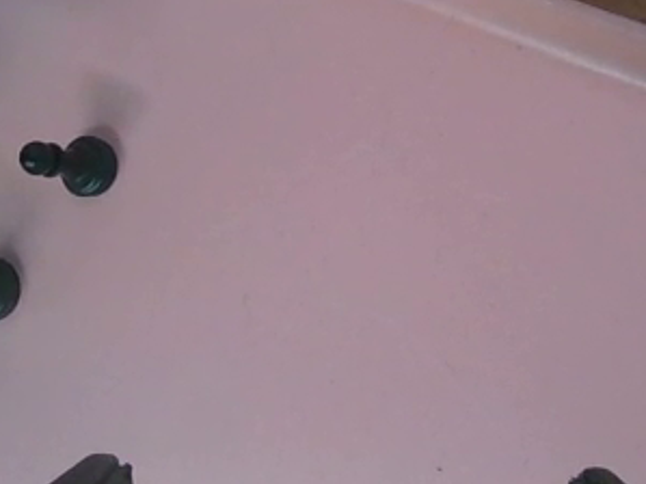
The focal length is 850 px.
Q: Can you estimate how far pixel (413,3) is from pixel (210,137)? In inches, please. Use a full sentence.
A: From pixel (210,137) to pixel (413,3) it is 2.3 inches.
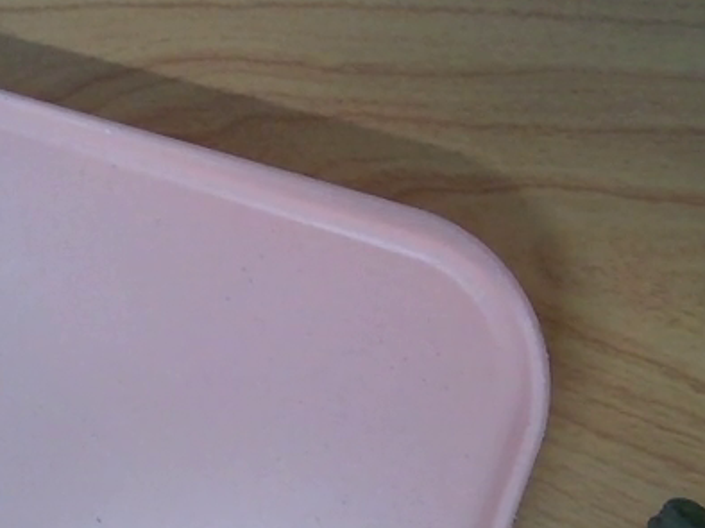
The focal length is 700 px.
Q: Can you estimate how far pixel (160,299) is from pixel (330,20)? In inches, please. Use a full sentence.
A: From pixel (330,20) to pixel (160,299) it is 3.0 inches.
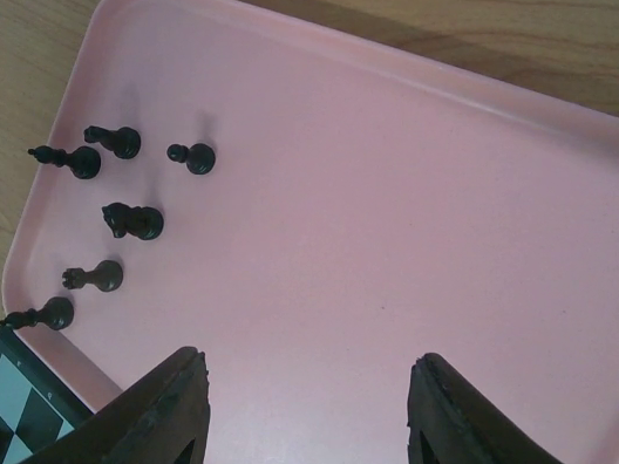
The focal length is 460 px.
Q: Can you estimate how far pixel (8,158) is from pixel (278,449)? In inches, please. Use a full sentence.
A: From pixel (278,449) to pixel (8,158) it is 10.2 inches.
